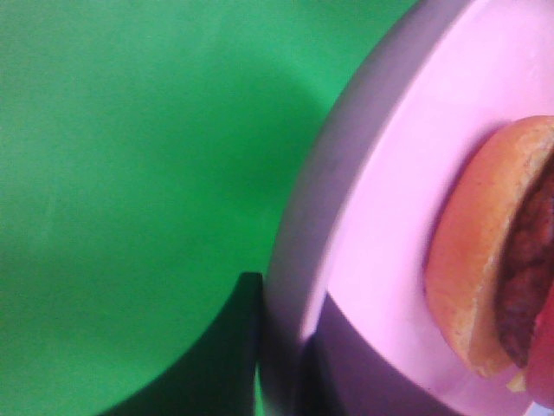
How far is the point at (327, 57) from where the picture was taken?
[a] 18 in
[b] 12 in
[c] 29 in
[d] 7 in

[b] 12 in

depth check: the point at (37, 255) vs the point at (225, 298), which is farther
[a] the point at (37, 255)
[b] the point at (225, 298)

[b] the point at (225, 298)

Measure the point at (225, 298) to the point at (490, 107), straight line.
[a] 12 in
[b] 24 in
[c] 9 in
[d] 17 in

[c] 9 in

